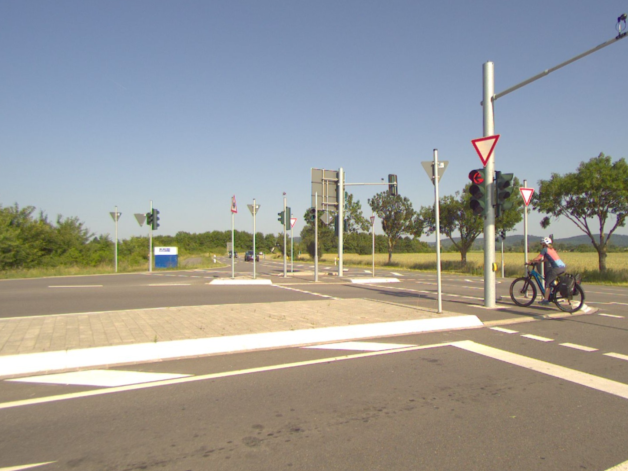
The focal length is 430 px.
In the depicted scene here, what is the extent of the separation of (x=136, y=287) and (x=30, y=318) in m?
6.24

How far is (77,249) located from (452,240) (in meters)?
36.8

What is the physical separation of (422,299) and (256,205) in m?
9.30

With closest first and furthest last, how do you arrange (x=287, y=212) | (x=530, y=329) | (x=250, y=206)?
(x=530, y=329) → (x=250, y=206) → (x=287, y=212)

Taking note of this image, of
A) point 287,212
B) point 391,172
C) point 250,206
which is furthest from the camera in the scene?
point 391,172

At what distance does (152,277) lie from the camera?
686 inches

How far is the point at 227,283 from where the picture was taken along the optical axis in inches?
618

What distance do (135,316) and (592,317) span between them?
9174 millimetres

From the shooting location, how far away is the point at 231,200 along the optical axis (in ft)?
59.1

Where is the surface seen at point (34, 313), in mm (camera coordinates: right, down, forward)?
(-5433, 1456, 8622)

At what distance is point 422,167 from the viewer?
8854 millimetres

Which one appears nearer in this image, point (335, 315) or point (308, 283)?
point (335, 315)

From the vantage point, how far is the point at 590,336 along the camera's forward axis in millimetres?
7045

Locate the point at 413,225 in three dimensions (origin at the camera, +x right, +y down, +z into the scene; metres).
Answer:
(12.89, -1.26, 55.56)

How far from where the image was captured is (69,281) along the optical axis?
14.5 m

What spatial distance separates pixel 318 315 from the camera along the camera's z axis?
7918mm

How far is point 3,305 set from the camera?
30.7 feet

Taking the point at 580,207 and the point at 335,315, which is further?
the point at 580,207

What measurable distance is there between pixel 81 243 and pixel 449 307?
117 ft

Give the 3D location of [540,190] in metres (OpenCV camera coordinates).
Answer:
(18.10, -3.45, 34.01)

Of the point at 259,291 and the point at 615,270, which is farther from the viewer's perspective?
the point at 615,270

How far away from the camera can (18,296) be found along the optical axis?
427 inches

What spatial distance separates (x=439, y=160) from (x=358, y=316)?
11.6ft
